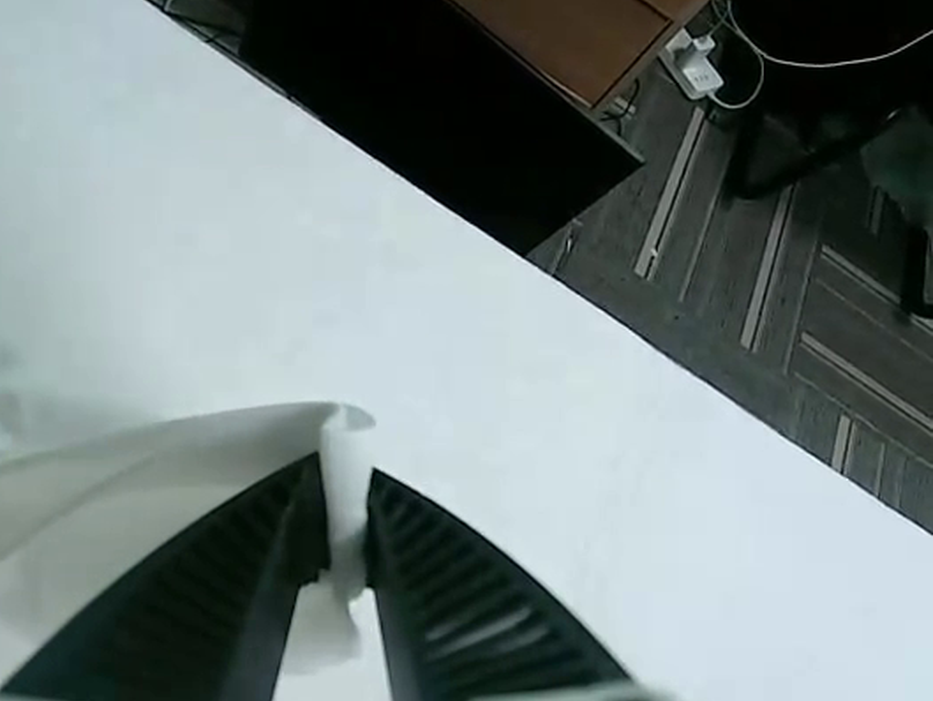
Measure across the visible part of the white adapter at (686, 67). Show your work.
Real size ≈ 9.3 cm
Edges: (672, 78), (710, 52)
Size in pixels = sqrt((710 - 672)^2 + (78 - 52)^2) = 46 px
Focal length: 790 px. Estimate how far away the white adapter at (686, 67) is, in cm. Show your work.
Distance = focal length * real size / size in pixels = 790 * 9.3 / 46 = 159.7 cm
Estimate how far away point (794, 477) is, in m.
0.415
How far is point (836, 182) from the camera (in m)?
1.723
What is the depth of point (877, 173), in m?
1.750
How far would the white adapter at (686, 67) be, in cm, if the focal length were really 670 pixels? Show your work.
Distance = focal length * real size / size in pixels = 670 * 9.3 / 46 = 135.5 cm
